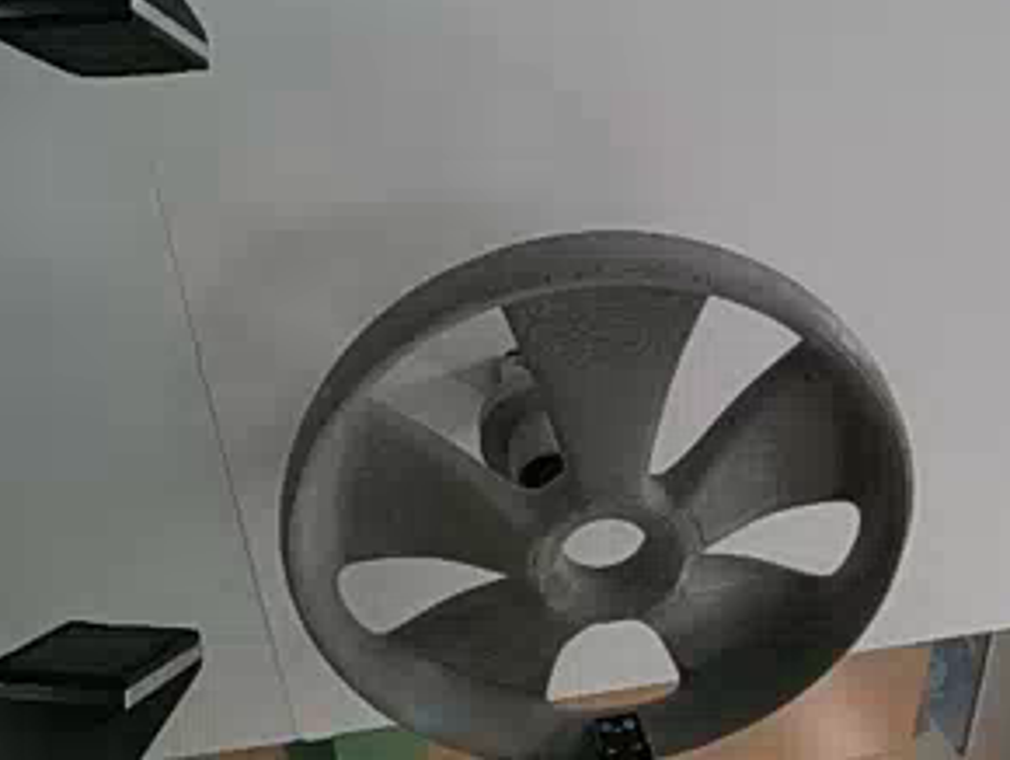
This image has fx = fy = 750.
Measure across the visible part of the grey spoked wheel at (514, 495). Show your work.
Real size: about 27.6 cm
Edges: (283, 495), (910, 495)
Size in the image = 910 - 283 = 627 px
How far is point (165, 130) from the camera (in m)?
0.39
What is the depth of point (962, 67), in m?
0.44
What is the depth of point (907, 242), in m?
0.48
